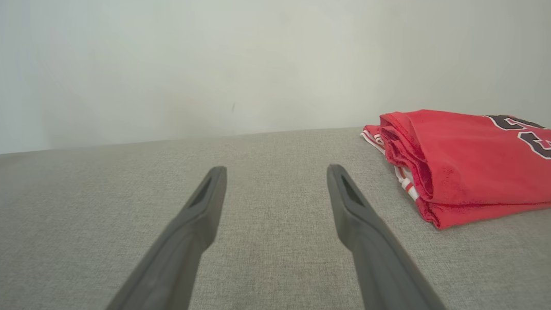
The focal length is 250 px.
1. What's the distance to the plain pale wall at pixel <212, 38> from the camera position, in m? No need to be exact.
Approx. 0.49 m
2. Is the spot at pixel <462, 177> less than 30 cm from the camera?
Yep
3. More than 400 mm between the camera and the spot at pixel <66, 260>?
Nope
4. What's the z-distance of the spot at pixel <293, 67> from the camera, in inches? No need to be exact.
Approx. 20 in
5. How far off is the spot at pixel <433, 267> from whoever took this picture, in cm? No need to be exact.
Approx. 16 cm
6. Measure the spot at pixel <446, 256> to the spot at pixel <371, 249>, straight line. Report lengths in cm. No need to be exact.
Approx. 15 cm
